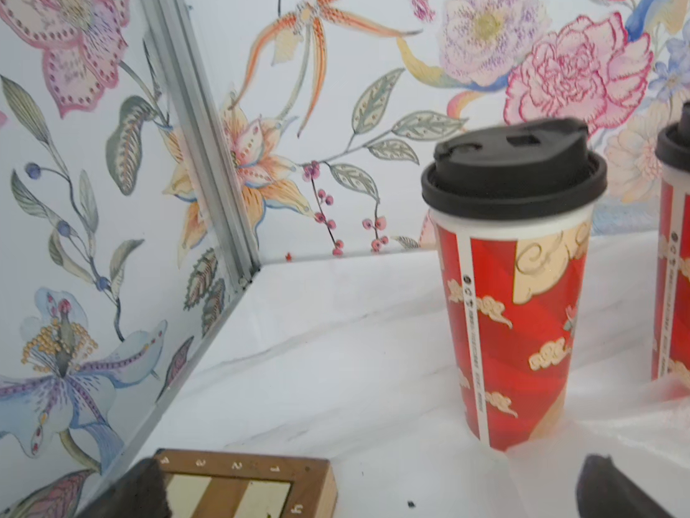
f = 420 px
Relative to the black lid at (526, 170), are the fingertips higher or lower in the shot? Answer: lower
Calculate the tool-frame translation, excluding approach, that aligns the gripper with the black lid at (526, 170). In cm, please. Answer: right 6.5 cm, up 3.4 cm
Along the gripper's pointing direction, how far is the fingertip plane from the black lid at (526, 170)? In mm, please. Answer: 109 mm
